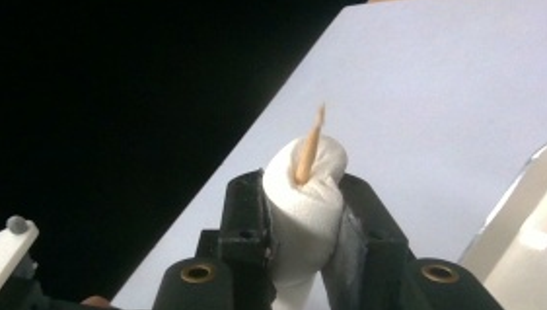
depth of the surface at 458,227 The distance from the camera to the surface at 458,227 is 0.255 m.
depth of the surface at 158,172 The distance from the camera to the surface at 158,172 is 0.996 m.
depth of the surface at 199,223 The distance from the camera to the surface at 199,223 is 0.456 m.
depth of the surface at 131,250 The distance from the camera to the surface at 131,250 is 1.029 m.
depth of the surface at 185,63 The distance from the camera to the surface at 185,63 is 0.949 m.
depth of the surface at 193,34 The distance from the camera to the surface at 193,34 is 0.939 m.
